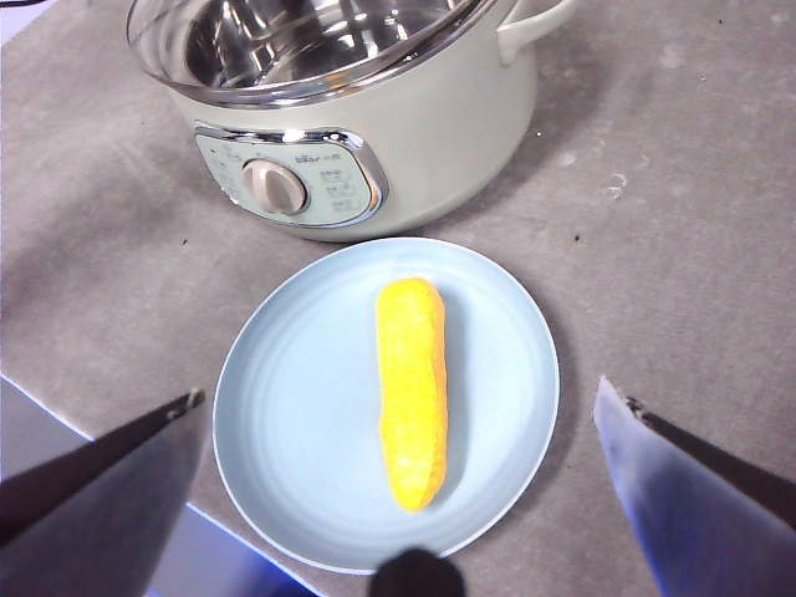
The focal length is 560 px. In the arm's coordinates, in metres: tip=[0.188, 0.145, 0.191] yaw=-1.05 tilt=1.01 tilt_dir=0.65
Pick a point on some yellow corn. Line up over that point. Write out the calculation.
Yellow corn: at (411, 310)
Where the gripper would land: (475, 563)
Error right in the image ~ -0.026 m
Error up in the image ~ 0.124 m
Image right, in the arm's axes = (cos(yaw), sin(yaw)) = (cos(-1.05), sin(-1.05)) = (0.498, -0.867)
Image up, in the arm's axes = (-sin(yaw), cos(yaw)) = (0.867, 0.498)
Move = error right * image right + error up * image up = -0.026 * (0.498, -0.867) + 0.124 * (0.867, 0.498) = (0.095, 0.084) m
Goal = tip + move = (0.188, 0.145) + (0.095, 0.084) = (0.283, 0.229) m
Length of the move = sqrt(0.095**2 + 0.084**2) = 0.127 m
Lined up to begin with (within 0.02 m)? 0.127 >= 0.02, so no
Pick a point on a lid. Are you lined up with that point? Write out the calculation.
Lid: at (255, 52)
Where the gripper would land: (475, 563)
Error right in the image ~ -0.145 m
Error up in the image ~ 0.356 m
Image right, in the arm's axes = (cos(yaw), sin(yaw)) = (cos(-1.05), sin(-1.05)) = (0.498, -0.867)
Image up, in the arm's axes = (-sin(yaw), cos(yaw)) = (0.867, 0.498)
Move = error right * image right + error up * image up = -0.145 * (0.498, -0.867) + 0.356 * (0.867, 0.498) = (0.236, 0.303) m
Goal = tip + move = (0.188, 0.145) + (0.236, 0.303) = (0.424, 0.448) m
Length of the move = sqrt(0.236**2 + 0.303**2) = 0.384 m
Lined up (within 0.02 m)? 0.384 >= 0.02, so no
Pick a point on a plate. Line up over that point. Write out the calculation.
Plate: at (296, 392)
Where the gripper would land: (475, 563)
Error right in the image ~ -0.104 m
Error up in the image ~ 0.098 m
Image right, in the arm's axes = (cos(yaw), sin(yaw)) = (cos(-1.05), sin(-1.05)) = (0.498, -0.867)
Image up, in the arm's axes = (-sin(yaw), cos(yaw)) = (0.867, 0.498)
Move = error right * image right + error up * image up = -0.104 * (0.498, -0.867) + 0.098 * (0.867, 0.498) = (0.033, 0.139) m
Goal = tip + move = (0.188, 0.145) + (0.033, 0.139) = (0.221, 0.284) m
Length of the move = sqrt(0.033**2 + 0.139**2) = 0.143 m
Lined up to begin with (within 0.02 m)? 0.143 >= 0.02, so no
